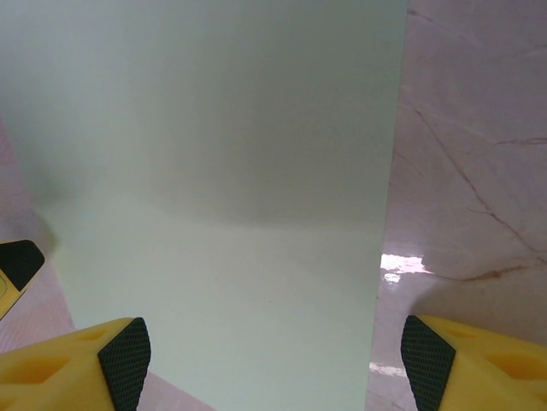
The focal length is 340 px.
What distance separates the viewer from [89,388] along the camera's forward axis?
0.066 metres

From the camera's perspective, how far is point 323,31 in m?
0.076

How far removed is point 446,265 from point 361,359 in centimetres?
4.5

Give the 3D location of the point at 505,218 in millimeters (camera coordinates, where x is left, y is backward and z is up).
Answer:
(-51, -72, -3)

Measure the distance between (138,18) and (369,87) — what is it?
0.074m

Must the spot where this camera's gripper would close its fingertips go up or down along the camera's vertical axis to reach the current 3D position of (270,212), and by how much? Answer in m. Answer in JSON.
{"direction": "up", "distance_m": 0.033}

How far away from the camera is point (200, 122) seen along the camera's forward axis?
0.104 m

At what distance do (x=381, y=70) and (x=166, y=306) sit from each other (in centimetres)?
13.2

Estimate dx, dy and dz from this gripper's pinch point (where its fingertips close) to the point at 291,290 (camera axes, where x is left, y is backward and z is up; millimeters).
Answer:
(-6, -18, 7)

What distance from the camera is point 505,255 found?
0.074 metres

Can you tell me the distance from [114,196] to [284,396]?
109 millimetres

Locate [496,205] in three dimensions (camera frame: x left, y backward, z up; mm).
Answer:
(-49, -72, 0)

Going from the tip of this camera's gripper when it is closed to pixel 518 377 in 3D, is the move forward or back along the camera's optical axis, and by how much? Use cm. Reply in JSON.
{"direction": "back", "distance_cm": 2.4}

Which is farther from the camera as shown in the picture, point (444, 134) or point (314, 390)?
point (314, 390)

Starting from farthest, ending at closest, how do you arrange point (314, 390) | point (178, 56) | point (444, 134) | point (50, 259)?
point (50, 259), point (314, 390), point (178, 56), point (444, 134)

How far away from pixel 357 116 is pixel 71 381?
8.0 cm

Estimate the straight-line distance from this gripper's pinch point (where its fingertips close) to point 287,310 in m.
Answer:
0.023

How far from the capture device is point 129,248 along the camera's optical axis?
152mm

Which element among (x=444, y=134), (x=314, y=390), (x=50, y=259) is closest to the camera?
(x=444, y=134)

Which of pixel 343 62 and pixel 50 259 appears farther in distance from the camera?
pixel 50 259

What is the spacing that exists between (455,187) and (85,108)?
0.131 m

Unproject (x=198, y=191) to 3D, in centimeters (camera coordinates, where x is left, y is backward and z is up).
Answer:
(2.4, -11.6, 0.5)

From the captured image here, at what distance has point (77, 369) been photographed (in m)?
0.063

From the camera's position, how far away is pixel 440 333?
76 millimetres

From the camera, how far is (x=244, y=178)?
0.103 m

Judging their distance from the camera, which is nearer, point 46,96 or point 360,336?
point 360,336

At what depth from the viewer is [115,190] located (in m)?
0.140
